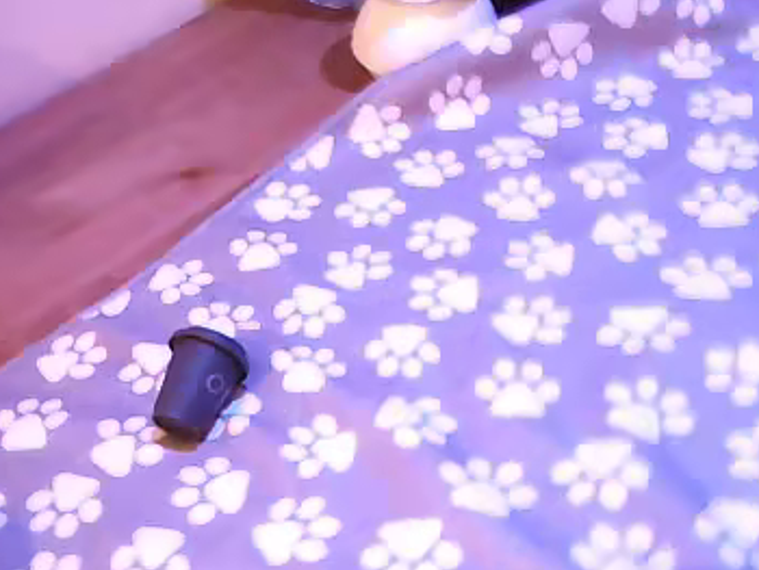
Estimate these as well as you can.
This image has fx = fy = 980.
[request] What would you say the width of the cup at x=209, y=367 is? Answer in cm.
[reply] around 3.0 cm
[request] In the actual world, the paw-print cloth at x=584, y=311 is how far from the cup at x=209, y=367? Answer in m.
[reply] around 0.160 m
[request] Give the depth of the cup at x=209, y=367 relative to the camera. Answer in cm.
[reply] around 39.8 cm
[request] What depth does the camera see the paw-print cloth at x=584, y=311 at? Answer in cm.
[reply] around 41.4 cm
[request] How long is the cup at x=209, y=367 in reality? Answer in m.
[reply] around 0.044 m
